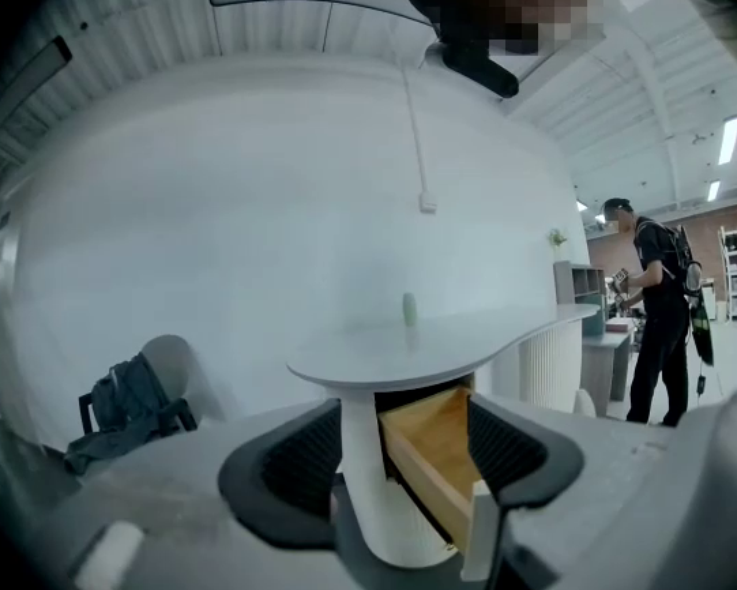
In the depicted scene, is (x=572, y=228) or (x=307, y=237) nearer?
(x=307, y=237)

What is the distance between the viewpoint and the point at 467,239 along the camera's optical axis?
1.002 metres

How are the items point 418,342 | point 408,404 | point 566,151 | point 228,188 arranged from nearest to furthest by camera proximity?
point 408,404
point 418,342
point 228,188
point 566,151

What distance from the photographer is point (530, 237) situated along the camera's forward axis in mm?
1144

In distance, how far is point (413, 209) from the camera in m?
0.938

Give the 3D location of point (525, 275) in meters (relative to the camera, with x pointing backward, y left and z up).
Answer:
(-1.099, -1.013, 0.127)

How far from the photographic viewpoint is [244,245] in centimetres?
76.7

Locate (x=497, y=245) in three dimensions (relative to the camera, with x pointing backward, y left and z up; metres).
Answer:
(-1.054, -0.764, 0.298)

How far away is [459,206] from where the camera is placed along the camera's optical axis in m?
1.006

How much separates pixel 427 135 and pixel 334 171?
2.073 feet

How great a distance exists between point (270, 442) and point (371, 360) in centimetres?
29.5

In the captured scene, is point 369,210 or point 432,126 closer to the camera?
point 369,210

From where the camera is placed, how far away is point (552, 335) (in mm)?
591

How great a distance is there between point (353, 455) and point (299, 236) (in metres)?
0.767

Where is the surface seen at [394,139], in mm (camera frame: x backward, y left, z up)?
(-943, -114, 839)

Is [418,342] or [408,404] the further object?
[418,342]

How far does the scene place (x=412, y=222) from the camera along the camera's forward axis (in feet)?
3.055

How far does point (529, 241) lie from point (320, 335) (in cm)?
143.7

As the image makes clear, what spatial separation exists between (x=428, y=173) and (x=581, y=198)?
451.9cm

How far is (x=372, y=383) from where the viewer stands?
0.829 ft

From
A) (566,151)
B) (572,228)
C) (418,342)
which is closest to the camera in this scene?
(418,342)

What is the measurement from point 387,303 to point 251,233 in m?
0.634

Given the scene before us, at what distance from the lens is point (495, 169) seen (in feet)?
3.627
